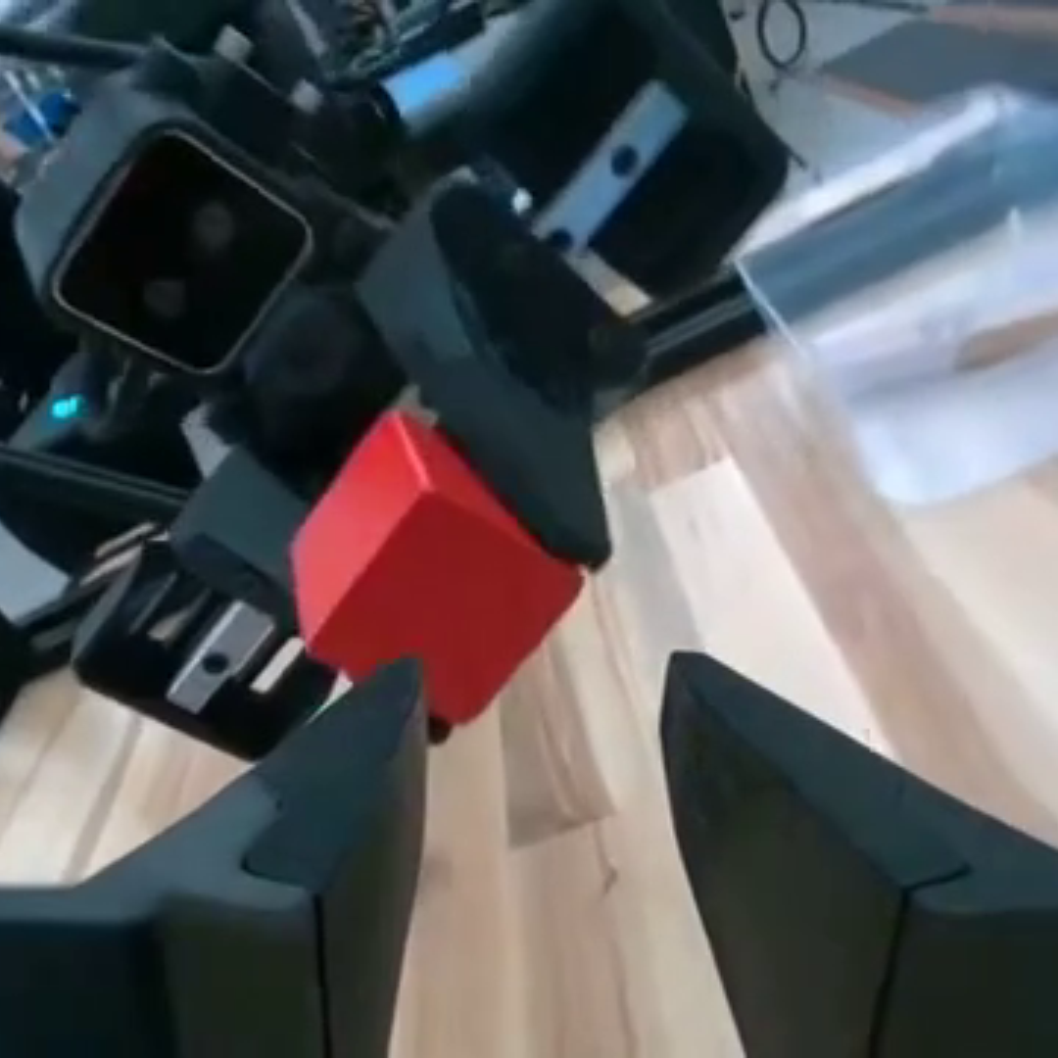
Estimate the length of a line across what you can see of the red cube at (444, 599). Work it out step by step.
Real size ≈ 4.1 cm
Endpoints: (321, 501), (521, 661)
Apparent size = √((521 - 321)² + (661 - 501)²) = 256 px
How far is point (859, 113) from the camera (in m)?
3.48
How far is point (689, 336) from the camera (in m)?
0.55
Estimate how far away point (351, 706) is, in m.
0.09
